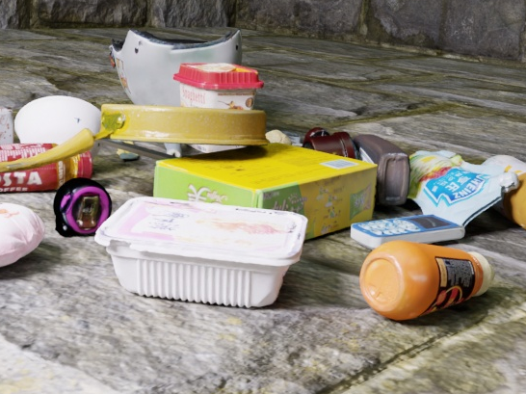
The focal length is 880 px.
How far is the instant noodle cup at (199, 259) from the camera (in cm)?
78.5
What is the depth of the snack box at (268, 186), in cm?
98.8
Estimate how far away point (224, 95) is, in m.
1.290
